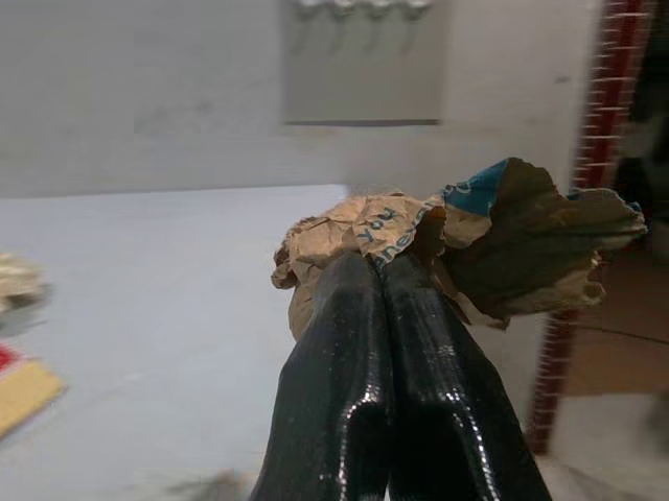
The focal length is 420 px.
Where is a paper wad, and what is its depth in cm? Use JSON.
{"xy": [507, 245], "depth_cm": 11.8}
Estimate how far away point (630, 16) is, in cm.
78.5
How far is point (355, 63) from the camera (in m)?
0.820
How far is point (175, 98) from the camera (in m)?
0.850
